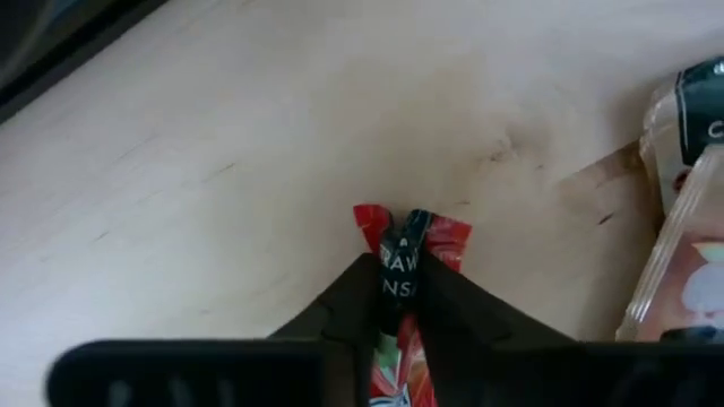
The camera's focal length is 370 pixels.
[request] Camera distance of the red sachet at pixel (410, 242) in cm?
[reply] 9.0 centimeters
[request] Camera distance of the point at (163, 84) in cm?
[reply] 9.3 centimeters
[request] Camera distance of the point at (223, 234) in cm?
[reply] 10.5 centimeters
